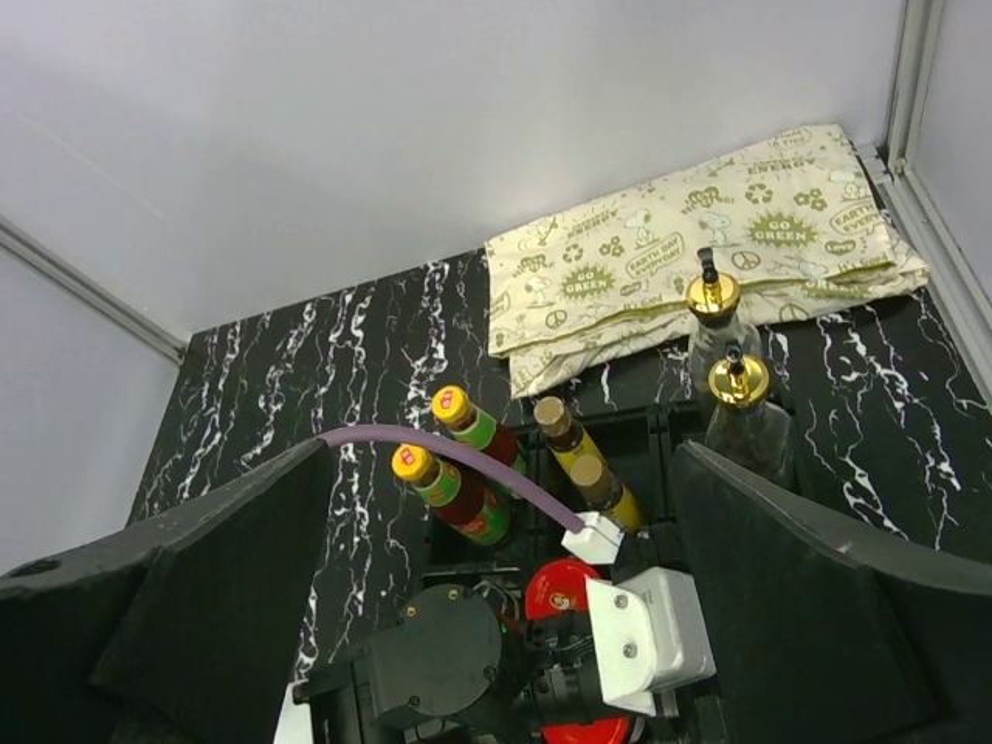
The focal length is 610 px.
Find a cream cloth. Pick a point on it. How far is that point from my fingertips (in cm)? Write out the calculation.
Where the fingertips would meet: at (494, 458), depth ≈ 14.9 cm
Cream cloth: at (591, 279), depth ≈ 77.5 cm
Forward = object depth - fingertip depth = 77.5 - 14.9 = 62.6 cm
Right of the fingertips ≈ 11.5 cm
Down from the fingertips ≈ -14.5 cm
Distance = sqrt(forward^2 + right^2 + down^2) = sqrt(62.6^2 + 11.5^2 + (-14.5)^2) = 65.3 cm
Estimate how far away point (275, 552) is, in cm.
11.6
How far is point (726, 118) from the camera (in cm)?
74.2
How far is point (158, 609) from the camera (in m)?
0.08
